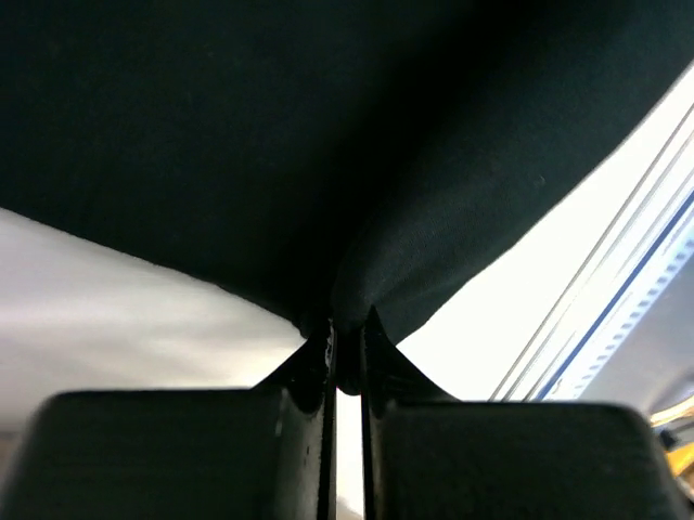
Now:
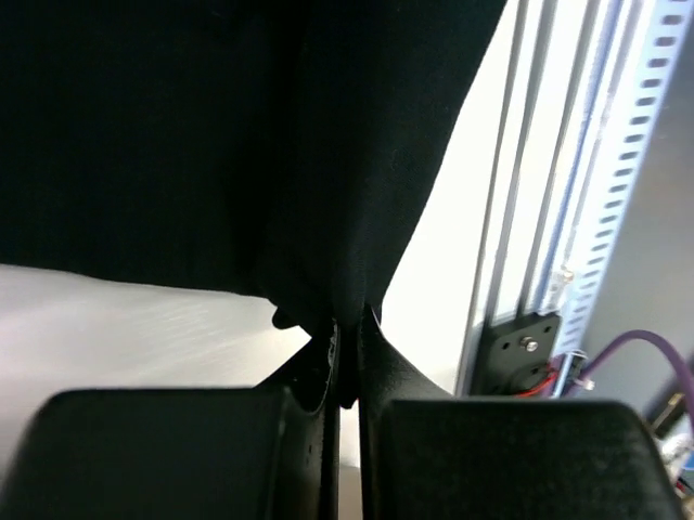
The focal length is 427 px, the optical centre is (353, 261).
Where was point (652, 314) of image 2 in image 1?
hidden
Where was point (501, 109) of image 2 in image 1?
[596, 243]
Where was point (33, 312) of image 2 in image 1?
[216, 301]
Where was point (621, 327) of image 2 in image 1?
hidden
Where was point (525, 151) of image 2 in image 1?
[593, 279]
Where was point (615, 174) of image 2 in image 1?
[629, 315]
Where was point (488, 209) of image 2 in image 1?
[549, 316]
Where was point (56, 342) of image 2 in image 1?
[213, 335]
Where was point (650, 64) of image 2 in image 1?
[686, 243]
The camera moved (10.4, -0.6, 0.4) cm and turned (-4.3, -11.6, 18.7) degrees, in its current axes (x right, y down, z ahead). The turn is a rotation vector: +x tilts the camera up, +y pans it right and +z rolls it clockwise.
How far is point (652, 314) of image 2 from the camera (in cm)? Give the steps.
Match in image 1: hidden, so can't triangulate
Depth by eye ≈ 40.1 cm
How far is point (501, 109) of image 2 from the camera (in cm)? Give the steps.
Match in image 1: (596, 243)
Lens distortion: small
With the camera's turn undone = (596, 243) rotated by (4.3, 11.6, -18.7) degrees = (702, 100)
Disparity in x = 702 − 501 = 201 px
Pixels from centre = 702 − 353 = 349 px
Depth = (focal length × move right − pixels from centre × move ahead) ÷ disparity = (427 × 10.4 − 349 × 0.4) ÷ 201 = (4440.8 − 139.6) ÷ 201 = 4301.2 ÷ 201 = 21.4 cm
